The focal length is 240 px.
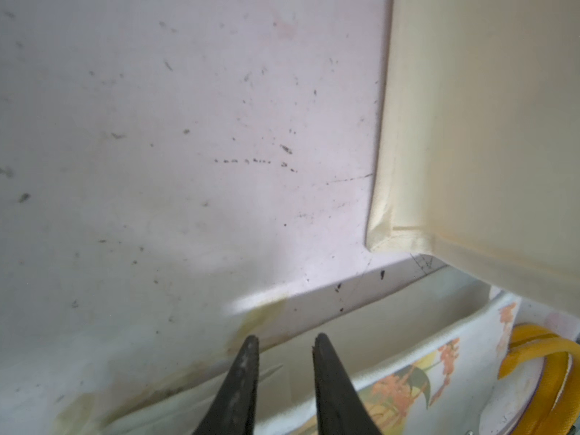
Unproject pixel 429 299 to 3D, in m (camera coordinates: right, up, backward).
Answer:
(0.087, -0.048, -0.155)

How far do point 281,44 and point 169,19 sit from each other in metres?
0.037

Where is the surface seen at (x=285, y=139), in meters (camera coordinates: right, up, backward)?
(-0.002, 0.029, -0.096)

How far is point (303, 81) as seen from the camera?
0.094 metres

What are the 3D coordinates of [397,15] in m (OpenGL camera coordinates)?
(0.044, 0.078, -0.099)

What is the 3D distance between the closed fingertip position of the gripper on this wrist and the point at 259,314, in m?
0.020

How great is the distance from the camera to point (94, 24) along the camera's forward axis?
0.215 feet

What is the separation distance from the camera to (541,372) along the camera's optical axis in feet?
0.998

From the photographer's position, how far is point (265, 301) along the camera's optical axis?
0.360 ft

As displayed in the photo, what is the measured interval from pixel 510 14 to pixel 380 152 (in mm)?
56

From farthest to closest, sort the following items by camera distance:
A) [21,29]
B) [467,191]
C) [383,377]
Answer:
[383,377]
[467,191]
[21,29]

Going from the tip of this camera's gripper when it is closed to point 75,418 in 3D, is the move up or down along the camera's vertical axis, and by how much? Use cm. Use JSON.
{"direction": "down", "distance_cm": 1.9}

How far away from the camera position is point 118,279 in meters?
0.083

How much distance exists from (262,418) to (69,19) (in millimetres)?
137

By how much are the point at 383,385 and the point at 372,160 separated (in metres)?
0.108

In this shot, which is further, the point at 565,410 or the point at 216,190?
the point at 565,410

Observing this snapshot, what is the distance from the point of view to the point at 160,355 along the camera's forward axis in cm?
9.6

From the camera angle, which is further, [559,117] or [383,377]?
[383,377]

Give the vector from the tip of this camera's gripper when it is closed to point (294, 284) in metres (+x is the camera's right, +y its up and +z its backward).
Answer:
(0.003, 0.020, -0.017)

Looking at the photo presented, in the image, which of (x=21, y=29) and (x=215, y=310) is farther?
(x=215, y=310)

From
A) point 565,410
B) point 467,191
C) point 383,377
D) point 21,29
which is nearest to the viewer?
point 21,29

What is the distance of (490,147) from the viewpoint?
0.084 meters

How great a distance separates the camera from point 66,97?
2.62 inches

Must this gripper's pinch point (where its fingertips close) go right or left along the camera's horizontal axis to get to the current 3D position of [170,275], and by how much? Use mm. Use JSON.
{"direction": "left", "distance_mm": 43}

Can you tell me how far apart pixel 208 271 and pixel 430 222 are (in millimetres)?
100

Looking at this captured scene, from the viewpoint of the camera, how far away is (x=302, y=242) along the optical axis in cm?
11.0
